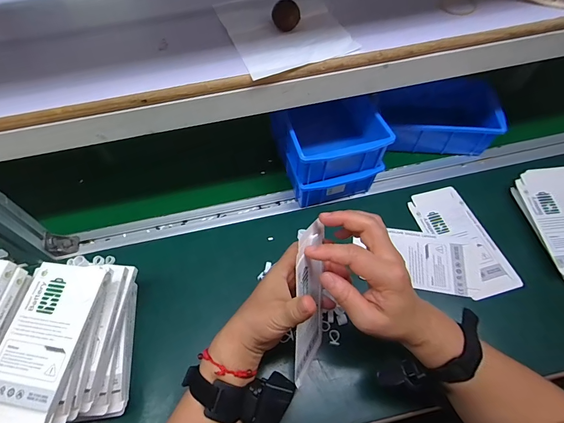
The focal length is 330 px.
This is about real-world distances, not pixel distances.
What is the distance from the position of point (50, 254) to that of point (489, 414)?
584 millimetres

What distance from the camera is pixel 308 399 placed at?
39.5cm

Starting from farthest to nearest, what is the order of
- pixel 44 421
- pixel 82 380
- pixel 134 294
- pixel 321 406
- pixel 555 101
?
pixel 555 101, pixel 134 294, pixel 321 406, pixel 82 380, pixel 44 421

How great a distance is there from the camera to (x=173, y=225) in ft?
1.715

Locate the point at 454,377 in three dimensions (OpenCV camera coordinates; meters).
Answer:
(0.167, 0.161, 0.338)

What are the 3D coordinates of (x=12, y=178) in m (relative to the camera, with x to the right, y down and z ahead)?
(-0.625, -0.076, 0.723)

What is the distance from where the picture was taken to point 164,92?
349mm

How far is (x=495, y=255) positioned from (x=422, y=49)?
0.303 metres

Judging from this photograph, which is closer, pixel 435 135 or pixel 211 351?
pixel 211 351

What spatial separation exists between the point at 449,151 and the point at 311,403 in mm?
457

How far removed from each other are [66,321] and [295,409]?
26.9cm

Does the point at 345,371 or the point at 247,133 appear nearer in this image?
the point at 345,371

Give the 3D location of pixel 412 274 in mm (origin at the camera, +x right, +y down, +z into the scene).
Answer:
(180, 88, 479)

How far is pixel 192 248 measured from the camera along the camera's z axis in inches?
19.63

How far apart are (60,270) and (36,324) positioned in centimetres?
5.7

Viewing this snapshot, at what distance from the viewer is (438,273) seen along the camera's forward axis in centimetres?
47.8

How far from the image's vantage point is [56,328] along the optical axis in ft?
1.019

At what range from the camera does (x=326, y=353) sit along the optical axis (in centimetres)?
42.3

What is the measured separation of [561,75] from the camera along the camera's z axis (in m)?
0.757

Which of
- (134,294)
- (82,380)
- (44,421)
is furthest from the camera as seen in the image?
(134,294)

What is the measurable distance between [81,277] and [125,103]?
19.1 cm

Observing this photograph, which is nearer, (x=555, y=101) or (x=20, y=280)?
(x=20, y=280)

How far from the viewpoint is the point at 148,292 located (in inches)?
18.05
